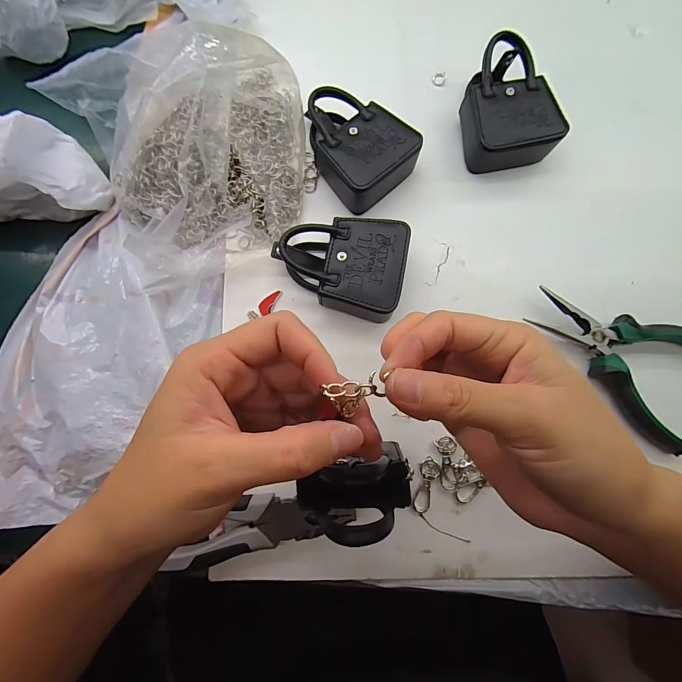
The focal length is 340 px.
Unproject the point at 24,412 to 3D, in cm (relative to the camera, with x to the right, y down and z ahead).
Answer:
(-23.6, 5.3, 25.4)

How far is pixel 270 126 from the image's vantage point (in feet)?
1.00

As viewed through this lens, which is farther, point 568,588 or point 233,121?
point 233,121

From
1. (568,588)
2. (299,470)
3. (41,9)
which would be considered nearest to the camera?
(299,470)

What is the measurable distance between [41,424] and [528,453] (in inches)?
12.73

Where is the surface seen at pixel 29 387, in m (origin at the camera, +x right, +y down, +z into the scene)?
(-0.240, 0.036, 0.262)

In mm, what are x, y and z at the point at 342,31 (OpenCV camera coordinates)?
(1, -312, 342)

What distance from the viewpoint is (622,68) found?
334 millimetres

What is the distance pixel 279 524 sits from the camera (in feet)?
0.82

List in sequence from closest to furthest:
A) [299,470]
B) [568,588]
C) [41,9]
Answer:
[299,470] → [568,588] → [41,9]

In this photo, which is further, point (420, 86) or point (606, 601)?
point (420, 86)

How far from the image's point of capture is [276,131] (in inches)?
12.02

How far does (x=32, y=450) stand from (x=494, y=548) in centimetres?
35.1

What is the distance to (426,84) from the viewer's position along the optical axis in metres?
0.33

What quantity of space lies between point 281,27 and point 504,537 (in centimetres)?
49.5

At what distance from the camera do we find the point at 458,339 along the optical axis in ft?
0.50

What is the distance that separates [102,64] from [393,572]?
484mm

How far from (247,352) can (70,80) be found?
0.31 metres

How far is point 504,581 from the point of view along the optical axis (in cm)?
25.5

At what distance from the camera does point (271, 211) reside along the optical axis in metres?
0.29

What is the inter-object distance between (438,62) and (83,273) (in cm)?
37.9

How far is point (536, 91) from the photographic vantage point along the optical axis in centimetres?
28.7

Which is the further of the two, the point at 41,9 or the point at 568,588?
the point at 41,9
